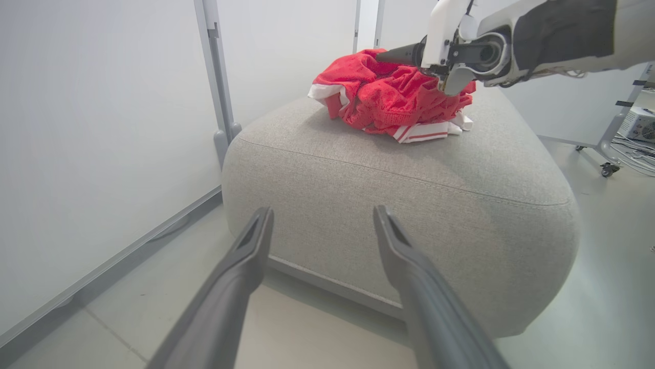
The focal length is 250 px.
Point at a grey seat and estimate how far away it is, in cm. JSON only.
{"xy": [474, 188], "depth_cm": 30.8}
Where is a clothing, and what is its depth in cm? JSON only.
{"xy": [383, 96], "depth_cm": 32.6}
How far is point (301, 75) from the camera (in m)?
1.075
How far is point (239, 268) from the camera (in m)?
0.082
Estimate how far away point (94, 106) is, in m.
0.429
